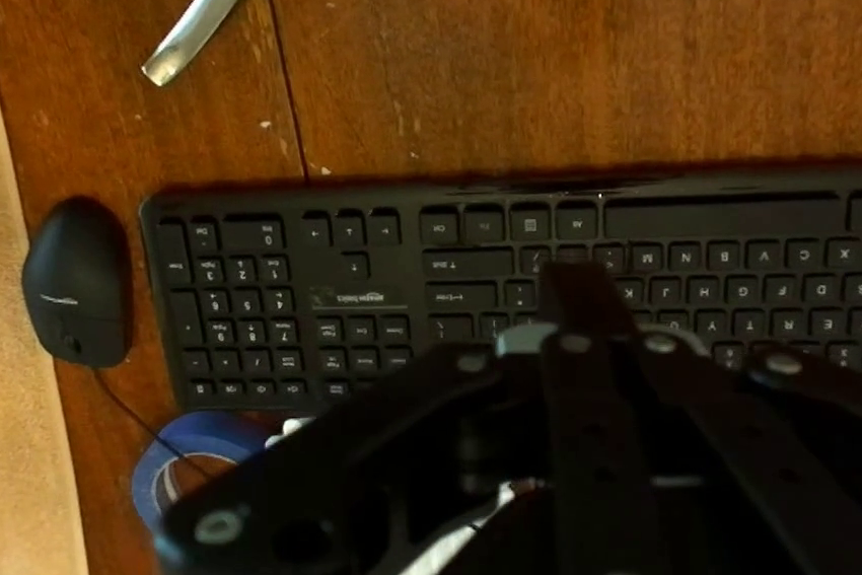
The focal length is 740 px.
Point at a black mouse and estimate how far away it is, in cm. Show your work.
Position in the image: (78, 280)
Opposite edges: (76, 197), (76, 363)
Size in the image = 363 − 197 = 166 px
True size ≈ 10.3 cm
Distance = focal length × true size ÷ size in the image = 740 × 10.3 ÷ 166 = 45.9 cm
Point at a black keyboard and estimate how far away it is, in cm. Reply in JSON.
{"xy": [378, 297], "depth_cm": 41.3}
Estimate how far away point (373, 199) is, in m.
0.397
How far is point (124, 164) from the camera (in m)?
0.418
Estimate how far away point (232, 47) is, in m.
0.384
